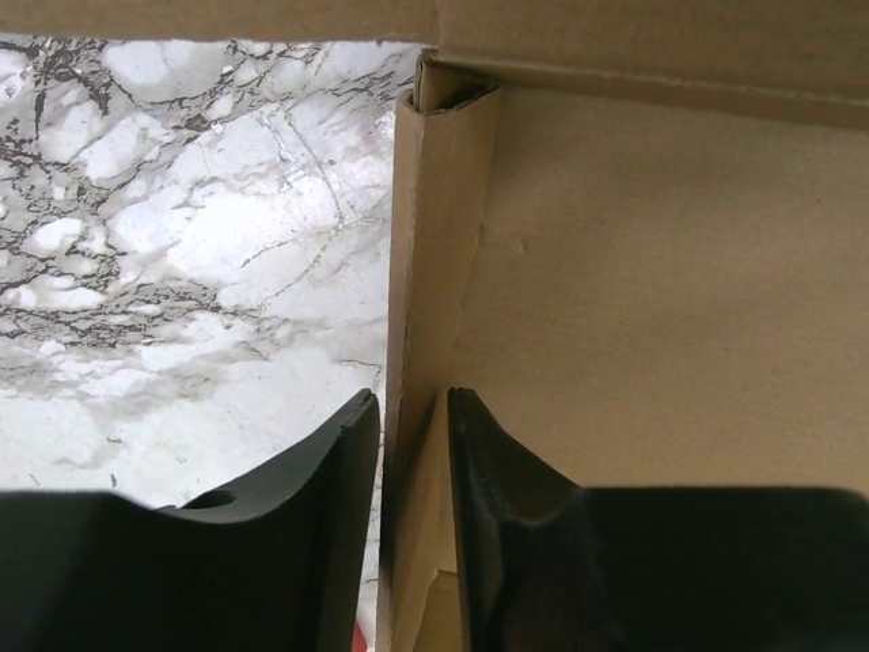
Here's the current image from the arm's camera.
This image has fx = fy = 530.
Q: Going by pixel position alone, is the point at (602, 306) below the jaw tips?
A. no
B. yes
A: A.
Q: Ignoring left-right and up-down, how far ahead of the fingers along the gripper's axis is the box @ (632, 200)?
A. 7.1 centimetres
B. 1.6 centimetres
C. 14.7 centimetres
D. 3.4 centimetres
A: D.
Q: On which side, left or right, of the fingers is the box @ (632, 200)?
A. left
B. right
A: B.
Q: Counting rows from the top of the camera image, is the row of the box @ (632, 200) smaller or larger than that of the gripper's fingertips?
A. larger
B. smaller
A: B.
